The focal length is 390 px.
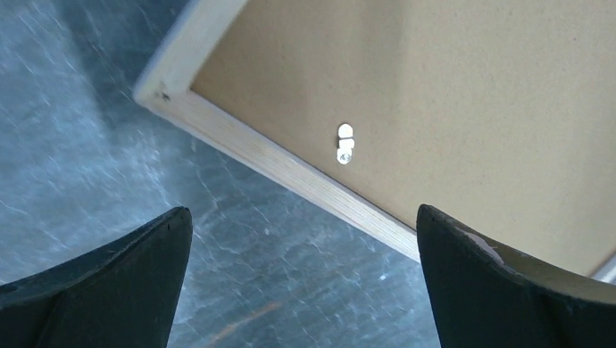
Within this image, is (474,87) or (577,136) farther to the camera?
(577,136)

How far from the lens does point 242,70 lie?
6.89 inches

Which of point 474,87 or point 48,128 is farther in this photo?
point 474,87

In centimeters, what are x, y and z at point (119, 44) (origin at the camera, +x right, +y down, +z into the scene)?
(-7.9, -5.5, 16.0)

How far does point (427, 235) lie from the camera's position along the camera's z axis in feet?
0.44

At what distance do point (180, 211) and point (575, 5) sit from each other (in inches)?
9.50

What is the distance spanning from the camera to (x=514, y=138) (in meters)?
0.25

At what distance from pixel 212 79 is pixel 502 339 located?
5.68 inches

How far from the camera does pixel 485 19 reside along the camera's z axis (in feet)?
0.67

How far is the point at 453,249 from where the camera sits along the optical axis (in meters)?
0.11

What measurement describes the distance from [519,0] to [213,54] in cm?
16.5

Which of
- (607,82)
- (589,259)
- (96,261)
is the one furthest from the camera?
(589,259)

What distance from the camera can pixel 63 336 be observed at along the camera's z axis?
0.07m

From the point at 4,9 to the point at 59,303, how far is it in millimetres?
131

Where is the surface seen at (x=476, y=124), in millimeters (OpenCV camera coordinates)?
(103, -31, 236)

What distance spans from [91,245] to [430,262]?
0.17 m

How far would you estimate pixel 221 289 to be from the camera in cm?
24.5

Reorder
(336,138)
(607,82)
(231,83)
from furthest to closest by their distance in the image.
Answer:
(607,82) > (336,138) > (231,83)

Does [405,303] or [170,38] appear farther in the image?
[405,303]

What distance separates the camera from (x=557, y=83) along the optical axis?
240 mm

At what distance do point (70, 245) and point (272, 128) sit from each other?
4.73 inches

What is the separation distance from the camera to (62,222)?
7.50 inches

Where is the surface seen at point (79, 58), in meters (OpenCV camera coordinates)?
(-0.095, -0.048, 0.158)
